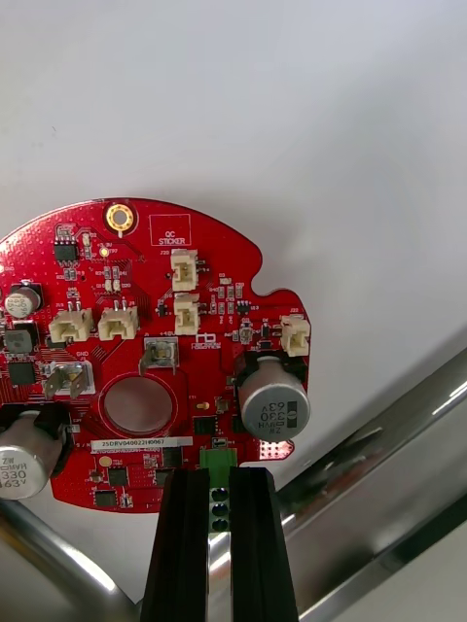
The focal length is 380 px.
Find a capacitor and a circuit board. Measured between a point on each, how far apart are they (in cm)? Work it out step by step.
Capacitor: pixel (271, 402), depth ≈ 9.4 cm
Circuit board: pixel (143, 331), depth ≈ 10.1 cm
Offset in the image plane ≈ 3.7 cm
Depth offset = 10.1 - 9.4 = 0.7 cm
Straight-line distance = √(offset in the image plane² + depth offset²) = √(3.7² + 0.7²) = 3.8 cm
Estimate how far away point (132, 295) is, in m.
0.097
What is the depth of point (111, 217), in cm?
9.0
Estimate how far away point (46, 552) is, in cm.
12.8
